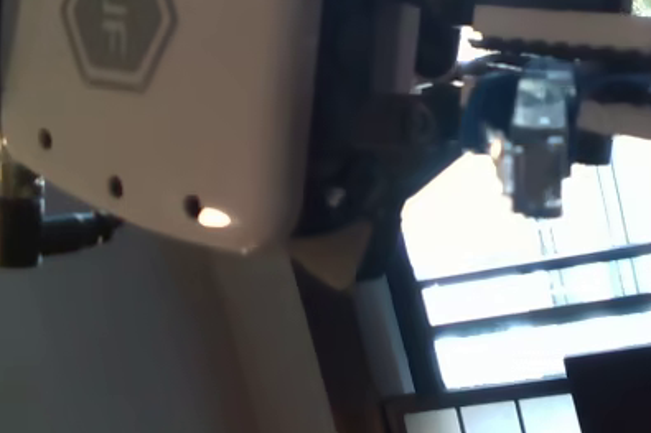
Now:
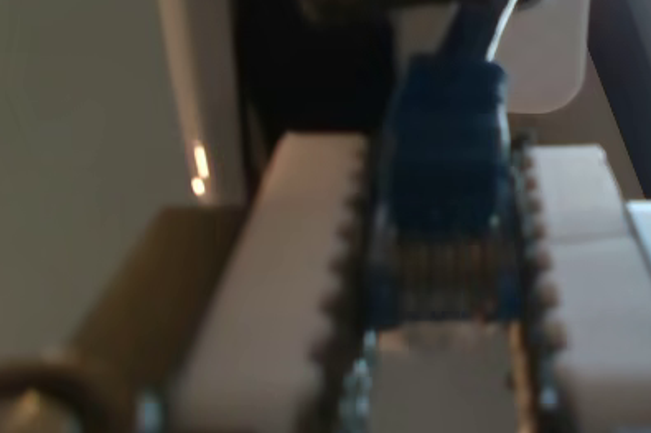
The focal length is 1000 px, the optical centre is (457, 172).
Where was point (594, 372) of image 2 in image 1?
moved
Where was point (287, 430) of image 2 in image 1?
on the gripper
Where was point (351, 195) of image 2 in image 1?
moved
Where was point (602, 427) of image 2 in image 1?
on the gripper
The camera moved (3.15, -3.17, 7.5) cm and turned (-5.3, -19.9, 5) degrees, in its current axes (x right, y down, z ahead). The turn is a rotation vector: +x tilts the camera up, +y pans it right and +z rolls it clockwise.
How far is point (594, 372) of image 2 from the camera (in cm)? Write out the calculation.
Same point in image 1: it moved, so can't triangulate
Depth by eye ≈ 7.7 cm
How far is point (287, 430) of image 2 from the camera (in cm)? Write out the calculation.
Same point in image 1: it moves with the camera, so can't triangulate
Depth by eye ≈ 7.5 cm
